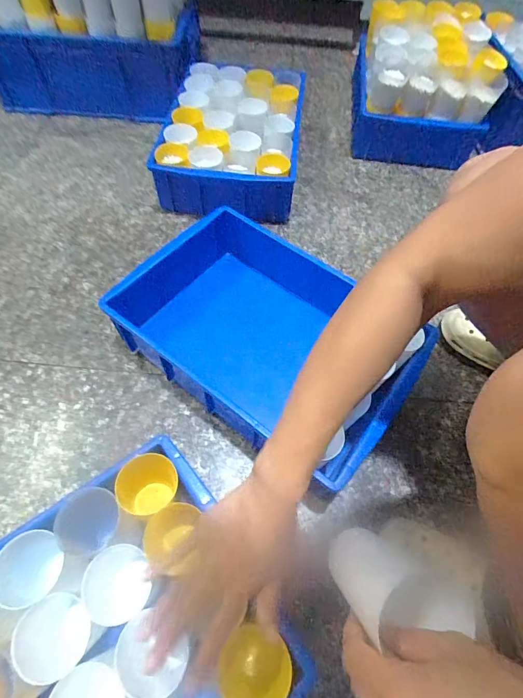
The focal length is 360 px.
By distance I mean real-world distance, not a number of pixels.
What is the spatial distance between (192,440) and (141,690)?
26.6 cm

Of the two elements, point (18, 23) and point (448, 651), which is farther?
point (18, 23)

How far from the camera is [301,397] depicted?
31.1 cm

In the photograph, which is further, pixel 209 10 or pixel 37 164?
pixel 209 10

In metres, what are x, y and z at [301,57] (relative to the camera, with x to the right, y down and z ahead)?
(0.120, -0.870, 1.080)

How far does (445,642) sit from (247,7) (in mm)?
1430

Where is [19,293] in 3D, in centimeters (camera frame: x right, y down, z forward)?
(-41.5, -9.6, 61.9)

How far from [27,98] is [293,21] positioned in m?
0.79

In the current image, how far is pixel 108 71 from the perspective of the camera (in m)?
0.77

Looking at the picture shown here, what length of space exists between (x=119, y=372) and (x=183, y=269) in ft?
0.63

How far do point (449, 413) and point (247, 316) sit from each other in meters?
0.35

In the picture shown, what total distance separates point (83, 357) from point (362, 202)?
2.084ft

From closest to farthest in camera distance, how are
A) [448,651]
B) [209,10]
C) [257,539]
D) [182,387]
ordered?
[448,651] < [257,539] < [182,387] < [209,10]

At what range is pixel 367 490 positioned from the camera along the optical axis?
493 millimetres

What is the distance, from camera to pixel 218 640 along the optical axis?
0.29 m

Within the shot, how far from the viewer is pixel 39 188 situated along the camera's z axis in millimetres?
741

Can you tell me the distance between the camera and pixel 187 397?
0.55 metres

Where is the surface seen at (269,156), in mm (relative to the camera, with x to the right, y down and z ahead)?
(14, -365, 684)

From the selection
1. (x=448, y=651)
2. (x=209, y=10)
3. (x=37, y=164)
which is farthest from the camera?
(x=209, y=10)

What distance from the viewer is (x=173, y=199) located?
0.71m

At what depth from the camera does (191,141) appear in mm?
686

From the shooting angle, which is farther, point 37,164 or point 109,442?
point 37,164

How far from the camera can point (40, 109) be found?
0.84m
